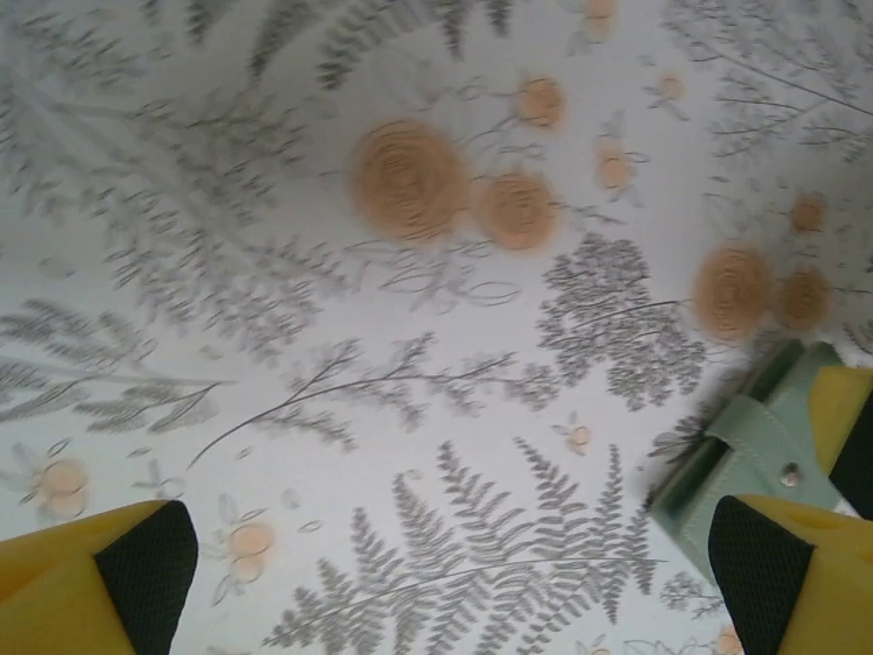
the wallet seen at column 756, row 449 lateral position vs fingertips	124 mm right
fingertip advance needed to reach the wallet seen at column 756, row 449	100 mm
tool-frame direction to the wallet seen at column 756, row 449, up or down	down
